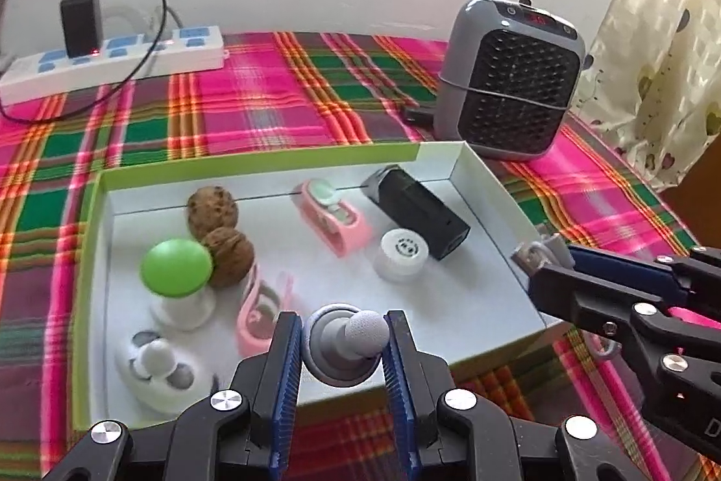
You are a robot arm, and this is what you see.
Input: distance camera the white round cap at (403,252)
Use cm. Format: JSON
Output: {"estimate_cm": 20.8}
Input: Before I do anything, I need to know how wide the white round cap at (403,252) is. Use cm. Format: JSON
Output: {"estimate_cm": 2.5}
